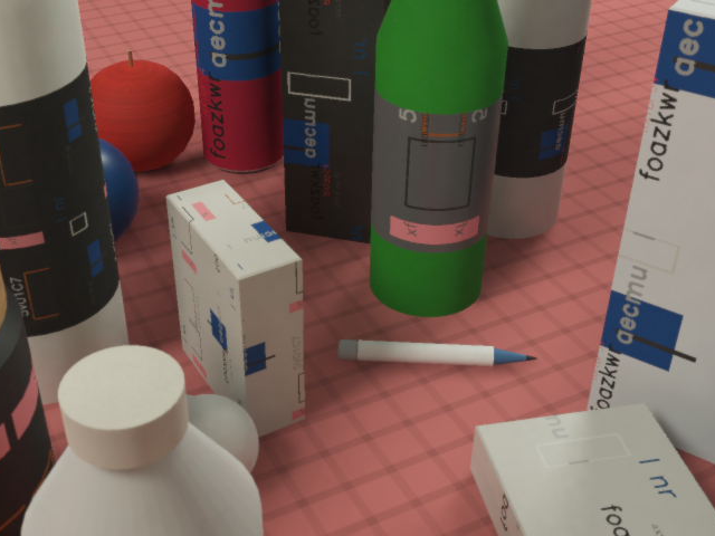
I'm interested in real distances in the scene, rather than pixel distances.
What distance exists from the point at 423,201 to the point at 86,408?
0.268m

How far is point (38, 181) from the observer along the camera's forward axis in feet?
1.289

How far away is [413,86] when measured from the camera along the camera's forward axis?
1.449 feet

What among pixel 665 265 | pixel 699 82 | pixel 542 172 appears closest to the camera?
pixel 699 82

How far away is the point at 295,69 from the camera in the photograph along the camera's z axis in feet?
1.691

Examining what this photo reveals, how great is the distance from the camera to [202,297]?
17.05 inches

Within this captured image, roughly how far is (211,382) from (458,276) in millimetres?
135

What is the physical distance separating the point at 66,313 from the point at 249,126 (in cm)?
21.3

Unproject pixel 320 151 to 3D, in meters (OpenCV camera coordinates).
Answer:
(-0.020, -0.063, 0.539)

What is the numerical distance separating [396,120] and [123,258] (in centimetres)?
18.6

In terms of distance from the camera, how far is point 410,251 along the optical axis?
1.612 feet

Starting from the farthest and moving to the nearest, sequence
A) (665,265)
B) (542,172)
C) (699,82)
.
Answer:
(542,172), (665,265), (699,82)

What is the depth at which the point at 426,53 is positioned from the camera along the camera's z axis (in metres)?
0.432

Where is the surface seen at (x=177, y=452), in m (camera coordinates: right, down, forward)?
(-0.044, 0.045, 0.243)

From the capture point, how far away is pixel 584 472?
39.1cm

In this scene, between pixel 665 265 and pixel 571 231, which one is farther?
pixel 571 231

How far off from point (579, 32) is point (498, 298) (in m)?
0.142

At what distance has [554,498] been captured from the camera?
1.246ft

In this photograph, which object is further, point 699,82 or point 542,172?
point 542,172

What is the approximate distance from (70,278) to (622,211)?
1.093ft

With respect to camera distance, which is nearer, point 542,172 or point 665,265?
point 665,265

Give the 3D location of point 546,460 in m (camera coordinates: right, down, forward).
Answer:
(0.075, 0.076, 0.396)

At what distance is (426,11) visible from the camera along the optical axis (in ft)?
1.405
